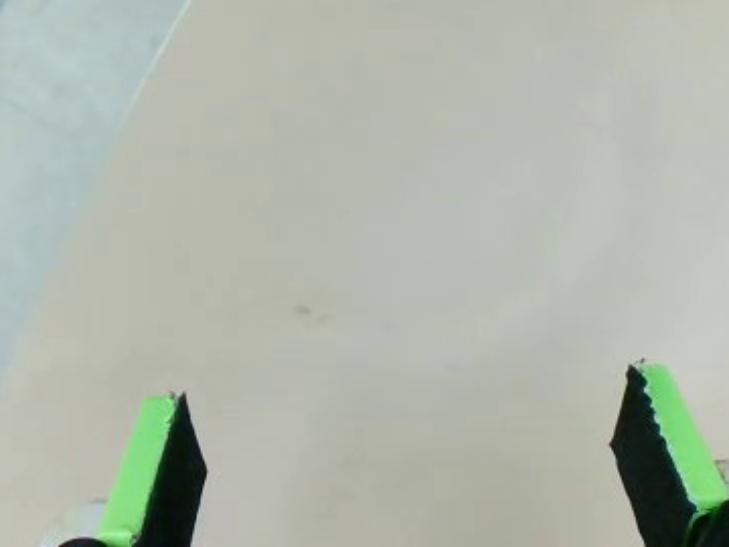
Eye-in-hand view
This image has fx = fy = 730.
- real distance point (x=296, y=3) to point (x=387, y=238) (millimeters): 166
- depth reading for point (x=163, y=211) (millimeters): 456
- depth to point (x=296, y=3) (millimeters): 452
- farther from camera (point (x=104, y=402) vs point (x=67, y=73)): point (x=67, y=73)
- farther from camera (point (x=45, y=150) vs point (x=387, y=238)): point (x=45, y=150)
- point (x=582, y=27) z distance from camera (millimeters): 411
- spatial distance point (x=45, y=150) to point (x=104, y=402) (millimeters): 1246
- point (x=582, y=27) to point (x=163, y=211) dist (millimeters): 285
